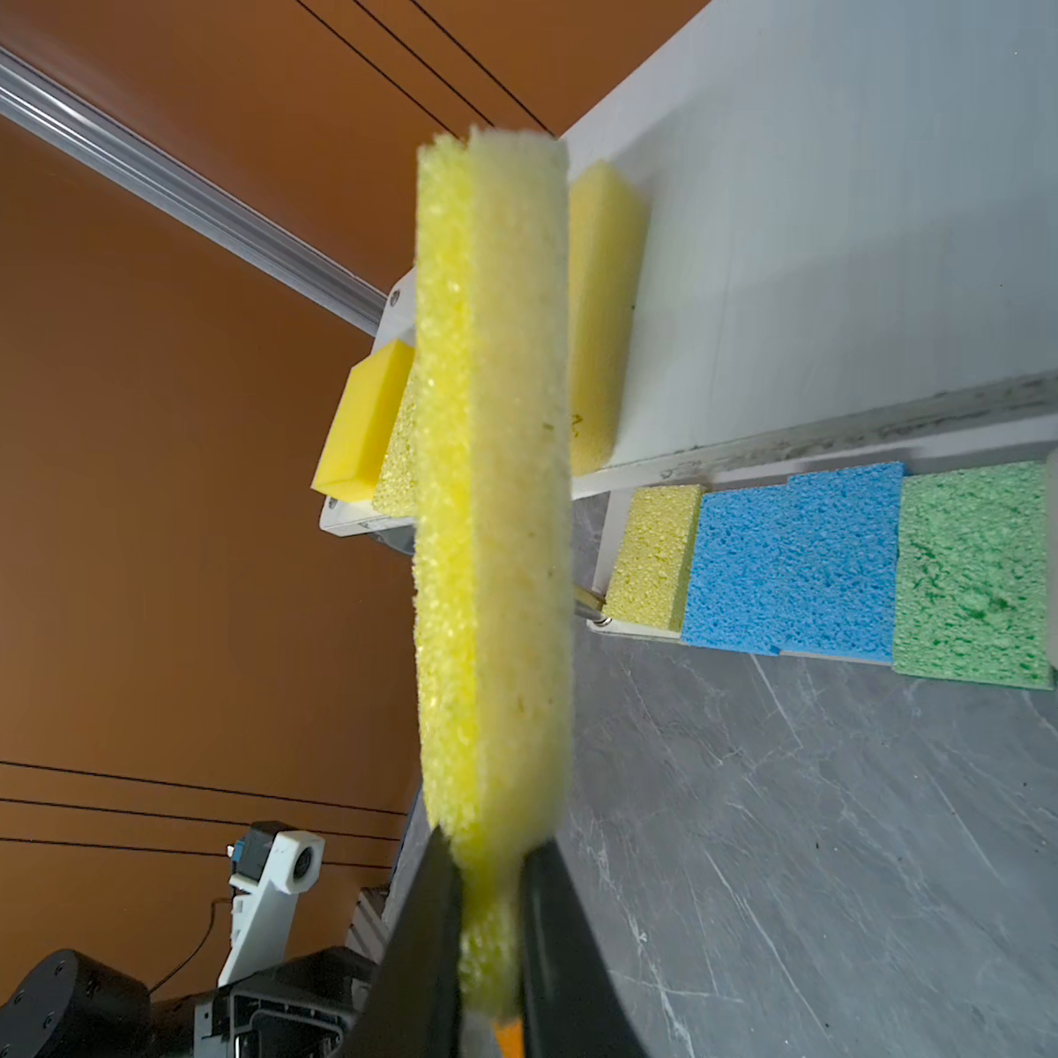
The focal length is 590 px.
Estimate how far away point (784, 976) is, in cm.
41.1
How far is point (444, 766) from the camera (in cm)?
7.7
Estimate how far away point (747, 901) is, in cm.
44.6
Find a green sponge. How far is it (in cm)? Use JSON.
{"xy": [972, 516], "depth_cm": 34.0}
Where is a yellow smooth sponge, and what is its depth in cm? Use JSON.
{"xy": [495, 718], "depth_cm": 7.4}
